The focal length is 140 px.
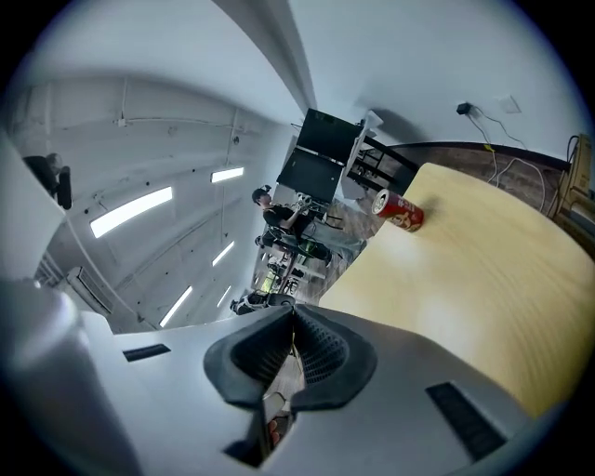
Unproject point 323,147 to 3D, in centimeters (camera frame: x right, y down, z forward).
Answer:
(23.9, -75.1, 108.1)

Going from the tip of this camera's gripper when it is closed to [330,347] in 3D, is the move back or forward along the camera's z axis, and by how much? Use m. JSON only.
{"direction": "back", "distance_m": 0.037}

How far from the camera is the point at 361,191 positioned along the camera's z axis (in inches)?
70.53

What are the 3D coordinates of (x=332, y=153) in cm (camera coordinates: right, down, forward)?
(31.2, -69.8, 109.4)

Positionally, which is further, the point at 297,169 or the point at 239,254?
the point at 239,254

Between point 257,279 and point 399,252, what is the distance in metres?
5.582

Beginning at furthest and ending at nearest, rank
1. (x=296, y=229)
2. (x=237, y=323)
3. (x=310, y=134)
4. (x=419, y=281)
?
1. (x=296, y=229)
2. (x=310, y=134)
3. (x=419, y=281)
4. (x=237, y=323)

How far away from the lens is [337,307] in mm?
402

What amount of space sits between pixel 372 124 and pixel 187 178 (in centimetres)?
320.7

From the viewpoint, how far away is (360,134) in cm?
95.0

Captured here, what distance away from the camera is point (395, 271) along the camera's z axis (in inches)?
9.05

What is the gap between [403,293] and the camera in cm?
19.1

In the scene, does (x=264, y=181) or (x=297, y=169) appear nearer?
(x=297, y=169)

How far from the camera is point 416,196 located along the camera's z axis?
233mm

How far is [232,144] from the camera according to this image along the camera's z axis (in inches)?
109.79

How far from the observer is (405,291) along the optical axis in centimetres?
18.7

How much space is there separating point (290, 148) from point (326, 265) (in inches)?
138.91

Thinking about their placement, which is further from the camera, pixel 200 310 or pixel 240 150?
pixel 200 310

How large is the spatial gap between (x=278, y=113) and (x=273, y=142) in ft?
5.649

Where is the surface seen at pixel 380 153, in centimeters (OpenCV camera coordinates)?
(149.4, -143.0, 205.9)

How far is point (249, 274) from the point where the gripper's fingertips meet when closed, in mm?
5586

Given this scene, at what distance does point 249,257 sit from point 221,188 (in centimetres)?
269.5

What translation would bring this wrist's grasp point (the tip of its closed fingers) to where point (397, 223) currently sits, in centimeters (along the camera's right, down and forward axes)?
(18.7, -7.3, 11.1)

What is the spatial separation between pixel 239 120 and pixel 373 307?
388.7 centimetres

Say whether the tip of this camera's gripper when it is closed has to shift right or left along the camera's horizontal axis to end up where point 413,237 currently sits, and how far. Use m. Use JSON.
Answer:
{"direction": "right", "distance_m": 0.223}

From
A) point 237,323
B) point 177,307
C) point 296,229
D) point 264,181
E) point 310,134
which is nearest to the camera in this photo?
point 237,323

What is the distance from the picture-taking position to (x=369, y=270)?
322mm
